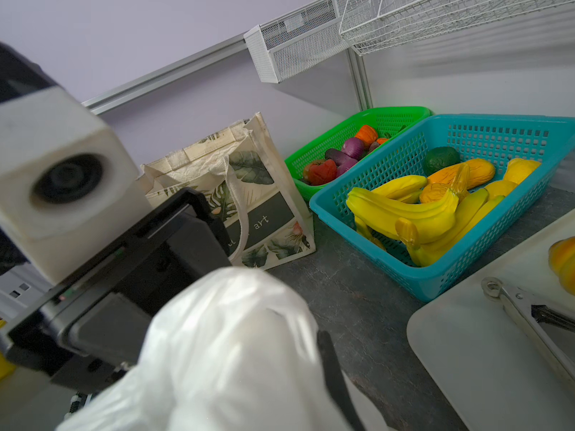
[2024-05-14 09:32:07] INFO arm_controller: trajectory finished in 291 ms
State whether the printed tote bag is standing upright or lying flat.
standing upright
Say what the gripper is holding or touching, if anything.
a white plastic bag, it appears
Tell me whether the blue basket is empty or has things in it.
has things in it
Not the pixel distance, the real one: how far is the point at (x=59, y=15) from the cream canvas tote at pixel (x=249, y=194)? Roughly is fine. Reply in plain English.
Straight line: 20 inches.
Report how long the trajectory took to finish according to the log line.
The trajectory finished in 291 ms.
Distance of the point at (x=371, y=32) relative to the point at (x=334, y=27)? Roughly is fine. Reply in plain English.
The distance is about 6 inches.
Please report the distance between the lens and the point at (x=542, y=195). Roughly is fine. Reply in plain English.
About 14 inches from the camera.
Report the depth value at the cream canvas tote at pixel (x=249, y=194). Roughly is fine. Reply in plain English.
About 17 inches.
